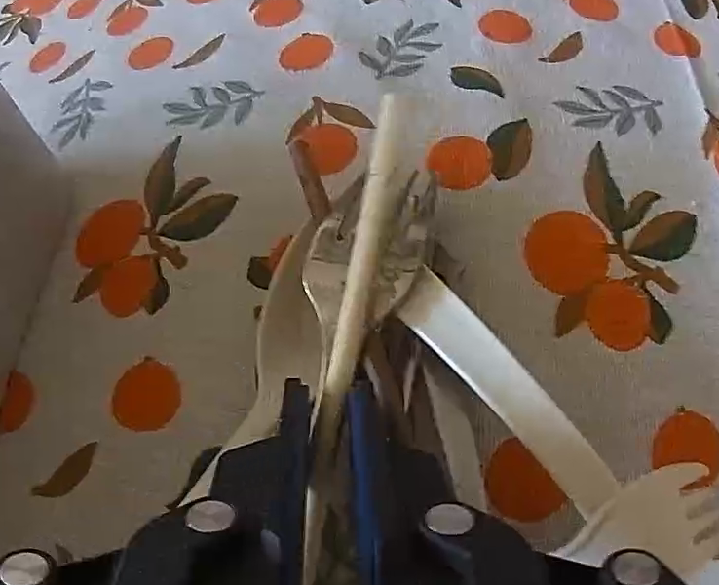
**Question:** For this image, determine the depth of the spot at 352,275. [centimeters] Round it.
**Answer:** Around 14cm.

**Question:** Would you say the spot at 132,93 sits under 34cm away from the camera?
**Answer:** yep

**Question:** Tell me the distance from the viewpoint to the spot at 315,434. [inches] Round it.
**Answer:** Maybe 5in.

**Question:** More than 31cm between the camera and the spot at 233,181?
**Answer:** nope

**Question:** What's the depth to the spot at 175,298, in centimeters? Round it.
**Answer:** Estimated at 17cm.

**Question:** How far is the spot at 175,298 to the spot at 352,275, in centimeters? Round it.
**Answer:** roughly 6cm

